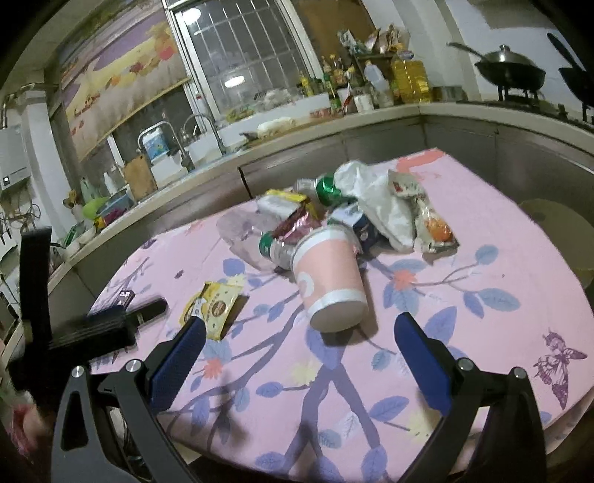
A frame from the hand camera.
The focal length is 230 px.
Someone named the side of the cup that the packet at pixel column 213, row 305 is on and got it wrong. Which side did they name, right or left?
right

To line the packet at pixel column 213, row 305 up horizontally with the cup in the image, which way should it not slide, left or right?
left

